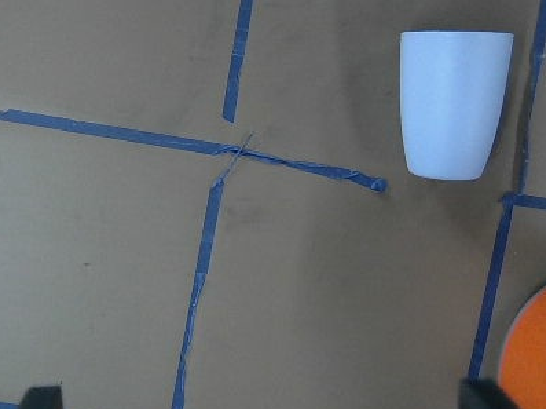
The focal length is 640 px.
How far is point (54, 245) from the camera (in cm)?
51.7
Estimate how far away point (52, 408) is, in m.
0.14
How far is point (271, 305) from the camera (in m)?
0.52
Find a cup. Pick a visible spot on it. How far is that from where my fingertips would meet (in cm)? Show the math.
Where the fingertips would meet: pixel (256, 396), depth: about 16.0 cm
Cup: pixel (455, 70), depth: about 44.6 cm
Forward = object depth - fingertip depth = 44.6 - 16.0 = 28.6 cm
Right of the fingertips: about 16.1 cm
Down from the fingertips: about -12.4 cm
Distance = sqrt(forward^2 + right^2 + down^2) = sqrt(28.6^2 + 16.1^2 + (-12.4)^2) = 35.1 cm
